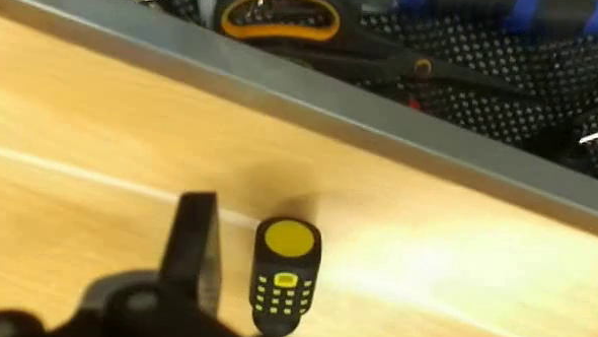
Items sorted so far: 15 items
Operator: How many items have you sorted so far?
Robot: I have sorted 15 items so far.
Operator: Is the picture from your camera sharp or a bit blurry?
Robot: The picture is a bit blurry.
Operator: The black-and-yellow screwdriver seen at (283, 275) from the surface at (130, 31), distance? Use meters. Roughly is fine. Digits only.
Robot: 0.12
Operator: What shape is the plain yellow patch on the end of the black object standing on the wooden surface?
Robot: Round
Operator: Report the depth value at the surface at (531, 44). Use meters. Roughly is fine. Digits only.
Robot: 0.41
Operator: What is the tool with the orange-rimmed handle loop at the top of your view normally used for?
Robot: Cutting things
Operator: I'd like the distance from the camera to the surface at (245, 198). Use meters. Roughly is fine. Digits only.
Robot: 0.33
